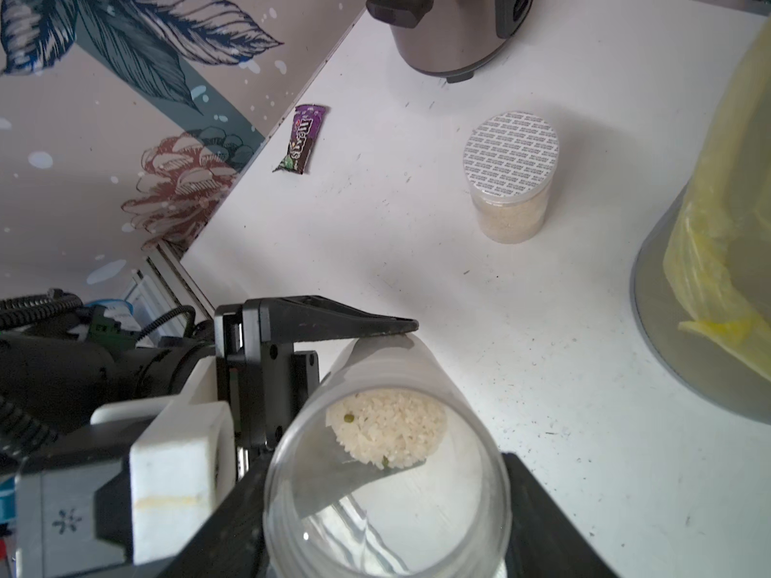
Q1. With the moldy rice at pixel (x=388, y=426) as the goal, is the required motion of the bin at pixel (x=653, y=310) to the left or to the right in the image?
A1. Left

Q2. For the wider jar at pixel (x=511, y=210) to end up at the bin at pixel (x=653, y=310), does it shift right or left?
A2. Right

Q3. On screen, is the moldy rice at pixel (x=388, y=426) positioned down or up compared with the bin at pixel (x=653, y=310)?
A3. Down

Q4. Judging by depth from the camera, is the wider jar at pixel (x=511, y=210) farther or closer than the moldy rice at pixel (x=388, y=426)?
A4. Farther

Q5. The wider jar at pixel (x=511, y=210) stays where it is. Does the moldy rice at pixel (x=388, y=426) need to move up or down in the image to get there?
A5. Up

